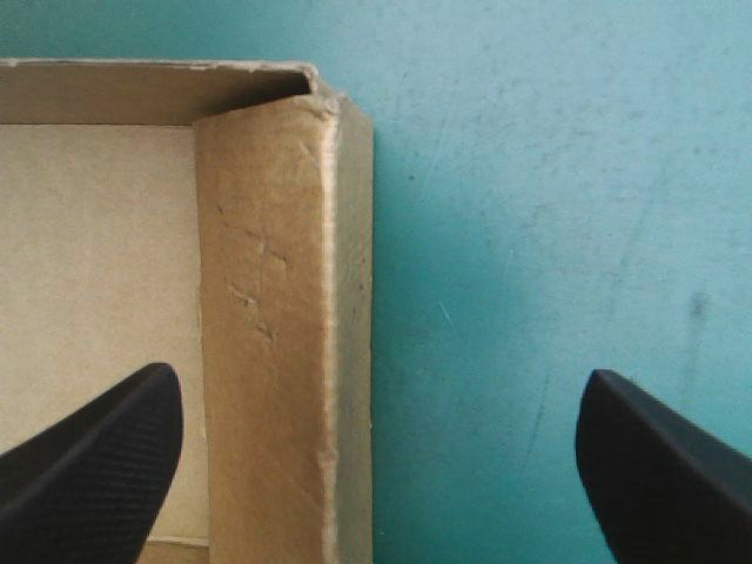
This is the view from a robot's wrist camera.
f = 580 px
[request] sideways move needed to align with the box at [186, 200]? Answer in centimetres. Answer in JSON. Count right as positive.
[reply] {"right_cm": -7.7}
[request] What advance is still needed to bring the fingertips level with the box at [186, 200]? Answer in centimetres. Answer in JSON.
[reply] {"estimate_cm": 12.4}
